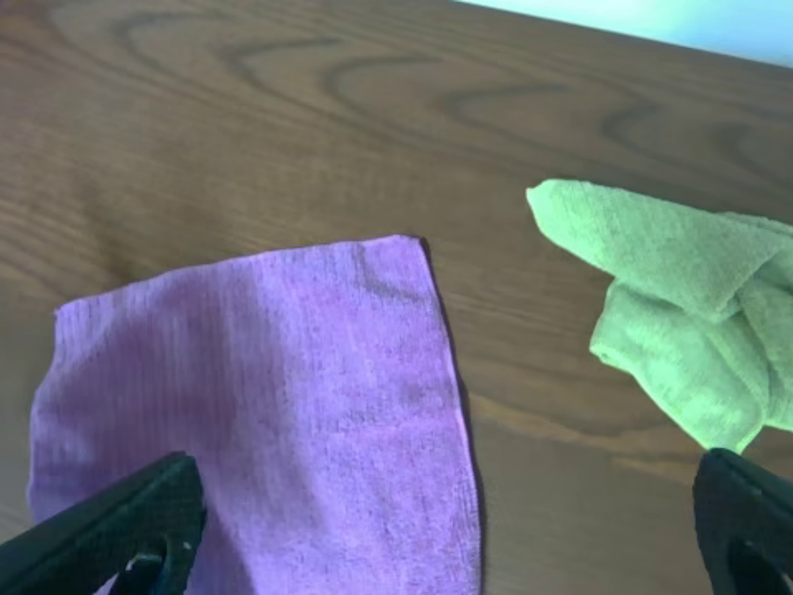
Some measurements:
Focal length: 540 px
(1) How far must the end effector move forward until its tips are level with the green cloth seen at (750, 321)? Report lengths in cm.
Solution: roughly 24.7 cm
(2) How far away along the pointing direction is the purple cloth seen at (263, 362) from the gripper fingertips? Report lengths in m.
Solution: roughly 0.267 m
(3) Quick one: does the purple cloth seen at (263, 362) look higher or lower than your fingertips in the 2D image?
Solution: higher
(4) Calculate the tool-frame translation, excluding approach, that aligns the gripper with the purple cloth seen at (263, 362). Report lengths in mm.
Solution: 132 mm left and 139 mm down
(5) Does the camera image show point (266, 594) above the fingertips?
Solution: no
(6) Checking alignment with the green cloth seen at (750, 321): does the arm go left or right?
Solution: right
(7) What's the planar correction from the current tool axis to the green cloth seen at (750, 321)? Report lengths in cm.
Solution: 20.6 cm right and 9.3 cm down
